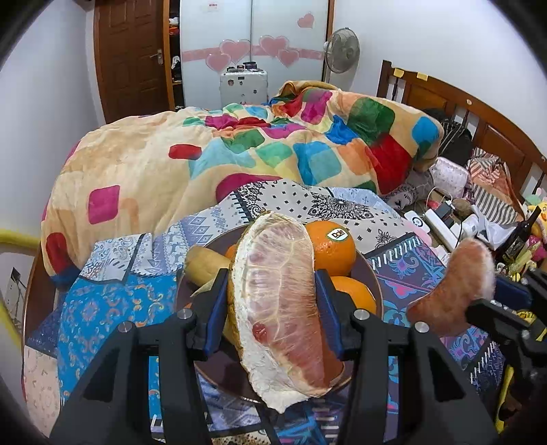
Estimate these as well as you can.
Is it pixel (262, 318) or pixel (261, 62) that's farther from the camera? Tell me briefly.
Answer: Farther: pixel (261, 62)
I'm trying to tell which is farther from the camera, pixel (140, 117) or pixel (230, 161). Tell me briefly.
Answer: Farther: pixel (140, 117)
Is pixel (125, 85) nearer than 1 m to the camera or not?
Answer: no
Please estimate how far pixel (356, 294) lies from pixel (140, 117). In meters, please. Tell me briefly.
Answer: Close to 0.903 m.
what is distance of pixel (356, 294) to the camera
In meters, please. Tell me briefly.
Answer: Roughly 0.132 m.
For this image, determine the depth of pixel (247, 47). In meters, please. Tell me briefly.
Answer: Close to 1.347 m.
